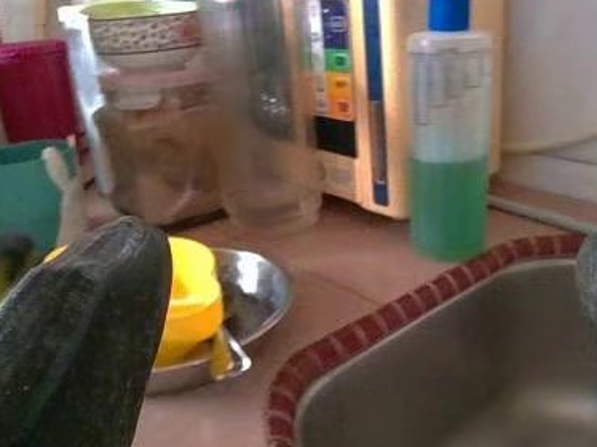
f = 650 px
From the lens, pixel <361, 331> is about 16.5 inches away.
Of pixel <264, 110> and pixel <125, 387>, the shallower in depth is pixel <125, 387>.
Pixel <170, 122> appears at a camera distance of 21.9 inches.
The distance from the camera to pixel <433, 246> comes out to 19.4 inches.
From the look of it, pixel <61, 391> is 2.5 inches from the camera.
Relative to the camera, pixel <395, 104> sits at a depth of 19.3 inches.
